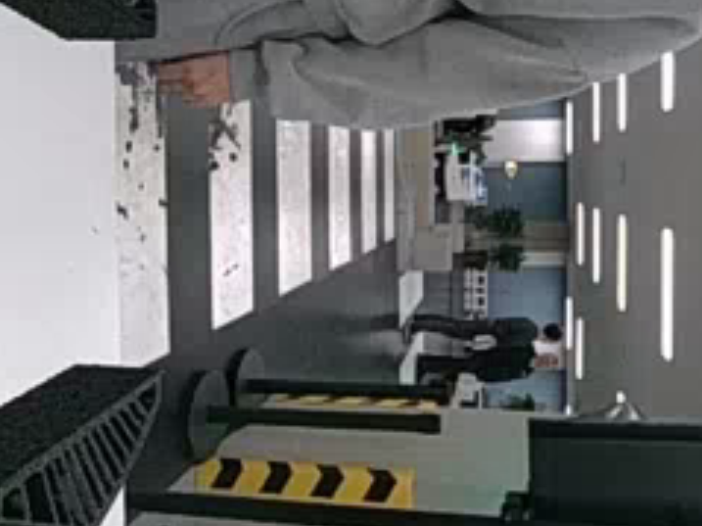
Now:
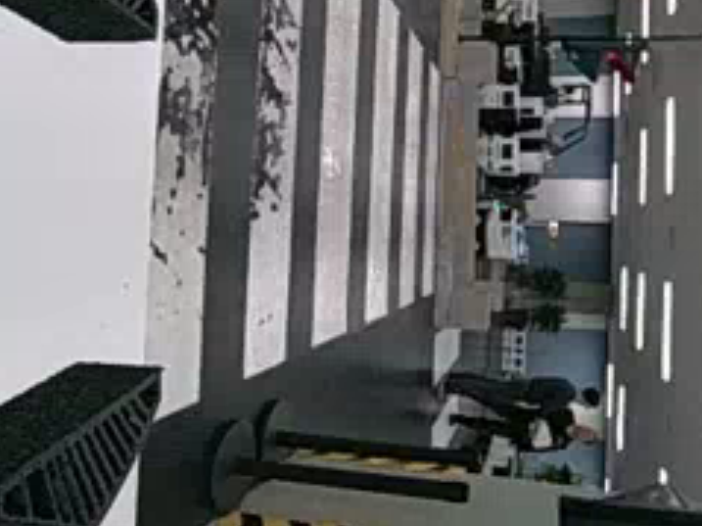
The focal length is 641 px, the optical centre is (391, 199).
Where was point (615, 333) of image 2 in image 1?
[573, 268]
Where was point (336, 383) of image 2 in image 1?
[305, 330]
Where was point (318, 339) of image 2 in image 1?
[285, 287]
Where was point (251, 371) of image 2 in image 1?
[219, 321]
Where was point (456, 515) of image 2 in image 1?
[430, 445]
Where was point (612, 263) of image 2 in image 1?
[568, 200]
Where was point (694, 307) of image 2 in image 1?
[648, 238]
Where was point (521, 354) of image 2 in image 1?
[483, 293]
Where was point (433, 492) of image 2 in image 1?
[406, 425]
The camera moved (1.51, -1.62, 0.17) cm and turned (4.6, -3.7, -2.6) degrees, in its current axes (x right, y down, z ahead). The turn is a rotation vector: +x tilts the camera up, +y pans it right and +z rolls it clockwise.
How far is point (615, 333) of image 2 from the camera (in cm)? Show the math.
Same point in image 1: (573, 268)
Lens distortion: small
Without the rotation = (573, 268) rotated by (-4.6, 3.7, 2.6) degrees = (617, 332)
Shift in x = 617 - 615 = 2 px, too small to triangulate
Estimated depth ≈ 1179.5 cm
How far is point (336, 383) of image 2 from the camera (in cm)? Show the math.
Same point in image 1: (305, 330)
Lens distortion: small
Without the rotation = (305, 330) rotated by (-4.6, 3.7, 2.6) degrees = (338, 380)
Shift in y = 380 - 383 = -3 px, too small to triangulate
Estimated depth ≈ 351.6 cm
